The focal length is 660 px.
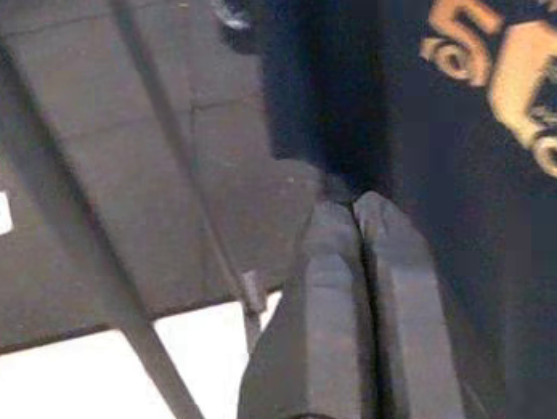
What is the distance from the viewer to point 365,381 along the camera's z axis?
0.068 m

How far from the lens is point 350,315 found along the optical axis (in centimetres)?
7.3

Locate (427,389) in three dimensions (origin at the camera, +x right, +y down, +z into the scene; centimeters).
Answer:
(1.5, 1.8, 6.7)

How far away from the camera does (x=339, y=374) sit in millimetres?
68

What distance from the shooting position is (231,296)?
1056mm

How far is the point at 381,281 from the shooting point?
0.076m

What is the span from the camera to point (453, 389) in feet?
0.218

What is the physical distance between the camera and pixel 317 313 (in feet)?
0.238

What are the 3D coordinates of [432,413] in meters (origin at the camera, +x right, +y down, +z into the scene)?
(0.015, 0.020, 0.065)

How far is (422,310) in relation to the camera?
0.239 feet

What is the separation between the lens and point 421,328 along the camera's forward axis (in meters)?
0.071

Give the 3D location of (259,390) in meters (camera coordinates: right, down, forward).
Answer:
(-0.002, 0.019, 0.072)

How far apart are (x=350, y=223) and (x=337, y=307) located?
1.7 centimetres
